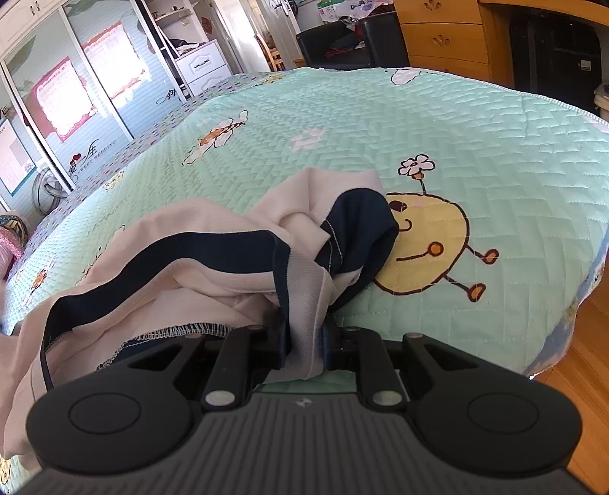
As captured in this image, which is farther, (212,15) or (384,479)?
(212,15)

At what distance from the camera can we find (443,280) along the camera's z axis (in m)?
0.14

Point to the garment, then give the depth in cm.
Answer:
(213, 229), 13.9 cm

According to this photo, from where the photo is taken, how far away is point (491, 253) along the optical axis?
0.434 ft

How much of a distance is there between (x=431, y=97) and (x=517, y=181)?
192 millimetres

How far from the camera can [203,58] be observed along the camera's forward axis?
187.9 cm

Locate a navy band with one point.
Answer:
(171, 251)

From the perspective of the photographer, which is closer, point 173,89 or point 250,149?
point 250,149

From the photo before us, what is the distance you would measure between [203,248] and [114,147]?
2.53 metres

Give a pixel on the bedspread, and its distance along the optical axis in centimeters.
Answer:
(419, 126), 25.6 centimeters

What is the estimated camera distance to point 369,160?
24.2 centimetres

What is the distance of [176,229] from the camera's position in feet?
0.48

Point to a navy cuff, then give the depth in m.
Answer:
(362,217), 0.137 m

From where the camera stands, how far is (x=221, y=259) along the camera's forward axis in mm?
133

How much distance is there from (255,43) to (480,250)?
12.806 feet

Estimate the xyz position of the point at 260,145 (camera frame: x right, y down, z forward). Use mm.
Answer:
(-62, -140, 367)

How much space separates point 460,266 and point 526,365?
65mm

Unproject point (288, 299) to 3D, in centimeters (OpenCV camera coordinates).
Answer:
(-0.7, 2.1, 11.7)

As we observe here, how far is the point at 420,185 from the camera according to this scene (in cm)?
19.1

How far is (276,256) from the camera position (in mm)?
120

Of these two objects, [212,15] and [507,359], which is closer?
[507,359]
